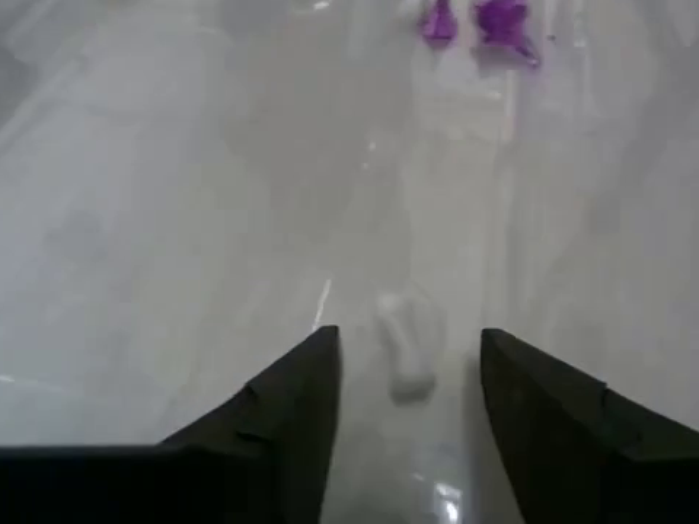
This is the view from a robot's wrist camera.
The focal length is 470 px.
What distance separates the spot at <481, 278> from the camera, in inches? Somewhere near 4.8 in.
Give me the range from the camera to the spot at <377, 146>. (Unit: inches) Maybe 5.8 in.
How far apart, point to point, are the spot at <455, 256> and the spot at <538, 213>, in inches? Approximately 1.2 in.
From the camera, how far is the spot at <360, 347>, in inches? Somewhere near 4.4 in.
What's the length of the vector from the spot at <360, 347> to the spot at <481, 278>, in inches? Estimated: 1.4 in.
